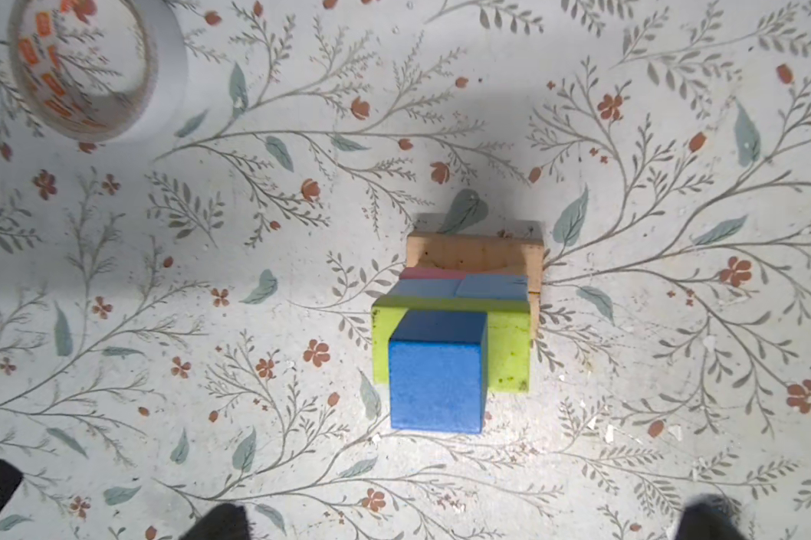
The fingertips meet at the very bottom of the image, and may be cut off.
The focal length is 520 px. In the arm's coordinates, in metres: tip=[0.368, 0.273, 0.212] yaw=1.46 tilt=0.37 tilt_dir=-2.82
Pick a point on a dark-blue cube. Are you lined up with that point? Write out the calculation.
Dark-blue cube: pixel (437, 346)
Going straight down, the gripper lands at: (502, 344)
Offset right in the image ≈ -0.018 m
Offset up in the image ≈ 0.009 m
Image right, in the arm's axes = (cos(yaw), sin(yaw)) = (cos(1.46), sin(1.46)) = (0.111, 0.994)
Image up, in the arm's axes = (-sin(yaw), cos(yaw)) = (-0.994, 0.111)
Move = offset right × image right + offset up × image up = -0.018 × (0.111, 0.994) + 0.009 × (-0.994, 0.111) = (-0.011, -0.017) m
Goal = tip + move = (0.368, 0.273) + (-0.011, -0.017) = (0.357, 0.256) m
Distance to move = √((-0.011)² + (-0.017)²) = 0.02025 m
Lined up (within 0.02 m)? 0.02025 ≥ 0.02, so no
